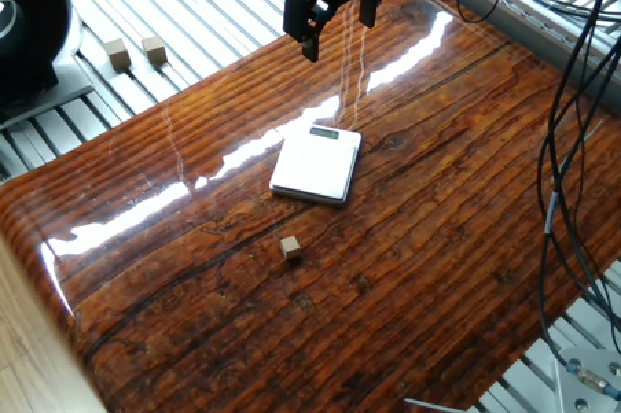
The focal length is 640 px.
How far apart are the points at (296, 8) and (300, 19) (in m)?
0.012
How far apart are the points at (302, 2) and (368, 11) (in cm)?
13.1
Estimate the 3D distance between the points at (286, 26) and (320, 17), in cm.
3.8
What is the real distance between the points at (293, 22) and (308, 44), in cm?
3.3
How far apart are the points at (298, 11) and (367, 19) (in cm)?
13.4
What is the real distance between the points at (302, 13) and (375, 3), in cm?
11.9
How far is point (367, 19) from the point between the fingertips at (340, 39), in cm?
4.3
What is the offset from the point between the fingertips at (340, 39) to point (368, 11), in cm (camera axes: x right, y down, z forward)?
3.4, -3.2, 0.1
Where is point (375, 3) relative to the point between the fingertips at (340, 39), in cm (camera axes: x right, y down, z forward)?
4.0, -3.8, -1.4
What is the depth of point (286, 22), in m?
0.671
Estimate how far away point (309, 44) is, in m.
0.699
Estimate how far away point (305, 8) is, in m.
0.646
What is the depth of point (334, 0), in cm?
66.3
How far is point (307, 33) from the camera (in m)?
0.683
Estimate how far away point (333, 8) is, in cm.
67.0
